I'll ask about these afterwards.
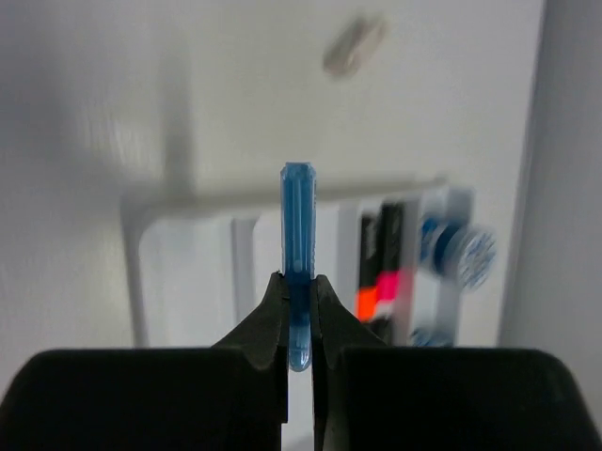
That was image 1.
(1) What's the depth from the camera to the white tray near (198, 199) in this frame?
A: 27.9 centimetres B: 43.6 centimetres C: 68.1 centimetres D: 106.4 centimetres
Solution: A
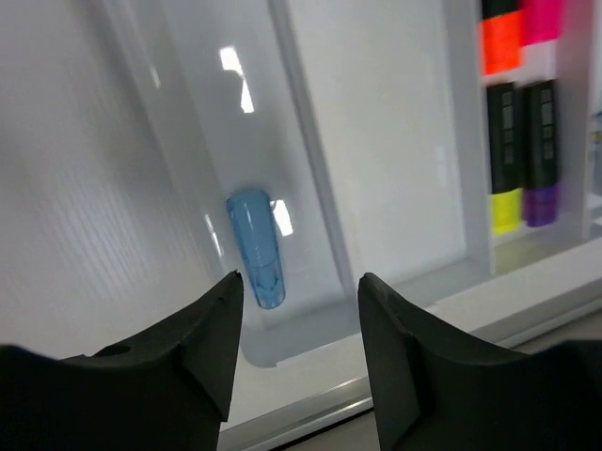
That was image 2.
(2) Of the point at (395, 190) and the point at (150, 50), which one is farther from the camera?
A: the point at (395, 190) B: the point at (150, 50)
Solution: A
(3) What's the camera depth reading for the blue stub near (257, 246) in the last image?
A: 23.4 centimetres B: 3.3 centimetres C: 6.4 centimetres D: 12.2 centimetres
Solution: A
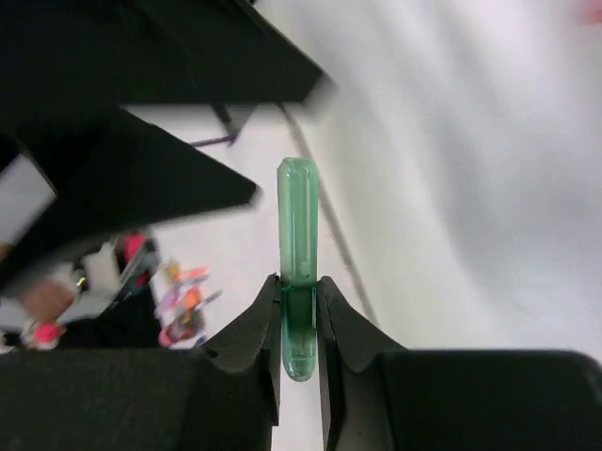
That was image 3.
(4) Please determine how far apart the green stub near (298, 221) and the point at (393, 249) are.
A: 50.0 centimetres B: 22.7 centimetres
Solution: B
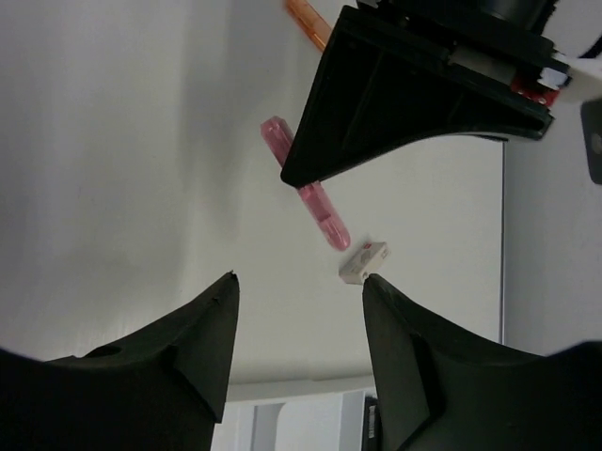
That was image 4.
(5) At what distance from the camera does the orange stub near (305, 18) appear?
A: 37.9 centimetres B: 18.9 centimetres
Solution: A
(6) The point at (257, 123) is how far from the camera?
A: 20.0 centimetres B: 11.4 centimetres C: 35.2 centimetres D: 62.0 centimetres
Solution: C
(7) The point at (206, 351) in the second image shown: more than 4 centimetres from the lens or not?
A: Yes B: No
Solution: A
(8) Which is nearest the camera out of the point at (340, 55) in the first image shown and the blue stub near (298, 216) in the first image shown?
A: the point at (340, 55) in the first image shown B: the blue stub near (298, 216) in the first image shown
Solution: B
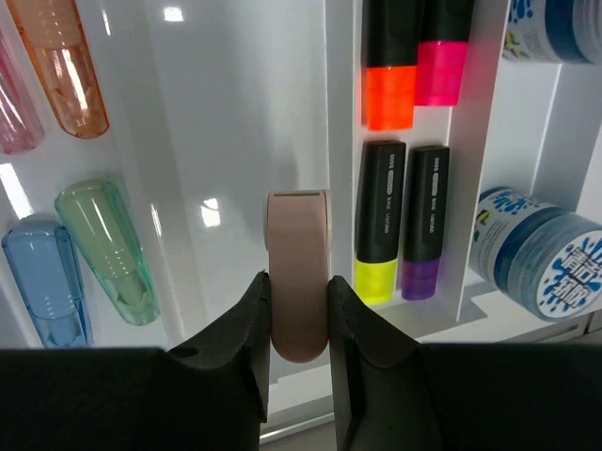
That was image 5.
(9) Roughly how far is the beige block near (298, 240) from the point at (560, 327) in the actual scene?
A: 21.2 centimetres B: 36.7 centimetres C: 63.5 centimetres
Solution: B
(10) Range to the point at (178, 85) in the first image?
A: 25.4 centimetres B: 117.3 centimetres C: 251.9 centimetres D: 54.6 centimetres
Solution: A
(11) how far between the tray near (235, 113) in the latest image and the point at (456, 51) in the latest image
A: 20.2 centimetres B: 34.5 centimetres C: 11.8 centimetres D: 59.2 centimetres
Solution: C
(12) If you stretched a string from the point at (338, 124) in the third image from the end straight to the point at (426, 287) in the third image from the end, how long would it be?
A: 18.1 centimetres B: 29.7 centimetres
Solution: A
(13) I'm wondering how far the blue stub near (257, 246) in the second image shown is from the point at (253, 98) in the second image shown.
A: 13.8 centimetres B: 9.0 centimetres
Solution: B
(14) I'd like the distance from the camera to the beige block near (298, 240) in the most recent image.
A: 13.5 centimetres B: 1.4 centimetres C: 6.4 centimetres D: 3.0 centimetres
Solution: A
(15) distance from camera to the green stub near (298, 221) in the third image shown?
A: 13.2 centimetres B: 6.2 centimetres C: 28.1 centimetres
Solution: A
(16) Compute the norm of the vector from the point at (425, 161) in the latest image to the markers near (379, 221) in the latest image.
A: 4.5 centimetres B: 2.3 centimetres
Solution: A
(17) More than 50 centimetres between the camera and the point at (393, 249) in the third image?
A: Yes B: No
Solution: B
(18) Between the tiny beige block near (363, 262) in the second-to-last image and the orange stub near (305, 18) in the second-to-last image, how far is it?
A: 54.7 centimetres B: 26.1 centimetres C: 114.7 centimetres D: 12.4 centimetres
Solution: B
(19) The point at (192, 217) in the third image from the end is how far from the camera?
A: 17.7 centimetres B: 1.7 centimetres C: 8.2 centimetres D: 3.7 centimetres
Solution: A
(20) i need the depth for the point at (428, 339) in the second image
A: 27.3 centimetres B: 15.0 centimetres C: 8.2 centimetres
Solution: C
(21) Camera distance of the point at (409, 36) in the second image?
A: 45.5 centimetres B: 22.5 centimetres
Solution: B
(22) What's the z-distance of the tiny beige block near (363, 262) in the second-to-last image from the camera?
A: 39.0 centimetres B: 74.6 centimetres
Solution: A
